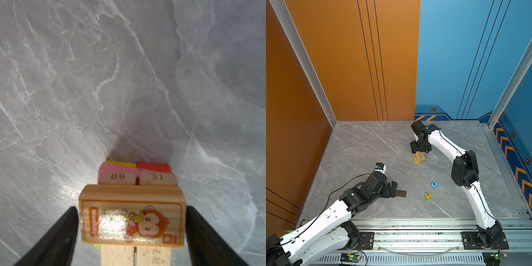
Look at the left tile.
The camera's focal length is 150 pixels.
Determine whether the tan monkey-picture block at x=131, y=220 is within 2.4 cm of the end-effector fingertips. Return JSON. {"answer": true}
